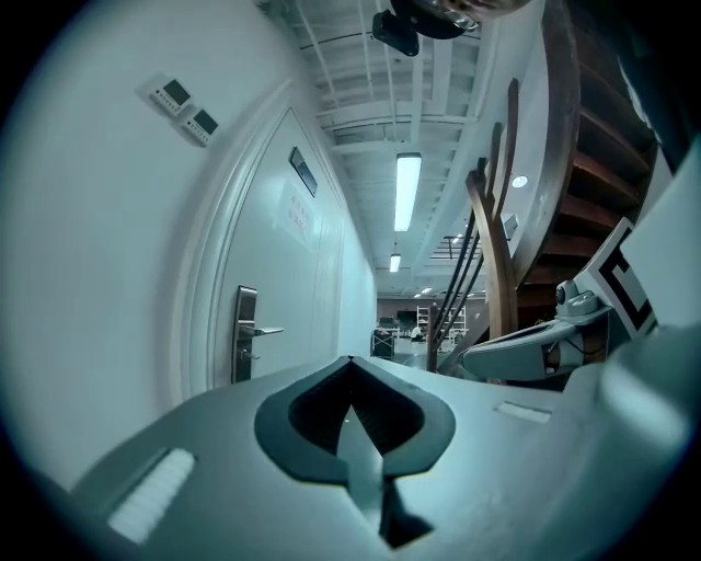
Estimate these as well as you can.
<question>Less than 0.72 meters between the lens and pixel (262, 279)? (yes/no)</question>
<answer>Yes.</answer>
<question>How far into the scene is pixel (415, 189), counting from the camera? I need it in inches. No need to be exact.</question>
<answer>51</answer>
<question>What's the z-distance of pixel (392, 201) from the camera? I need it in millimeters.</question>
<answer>1882</answer>
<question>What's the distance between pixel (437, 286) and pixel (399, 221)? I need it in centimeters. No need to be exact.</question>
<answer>196</answer>
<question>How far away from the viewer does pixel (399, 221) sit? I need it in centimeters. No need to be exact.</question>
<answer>178</answer>
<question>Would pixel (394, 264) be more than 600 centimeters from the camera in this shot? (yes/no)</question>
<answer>No.</answer>
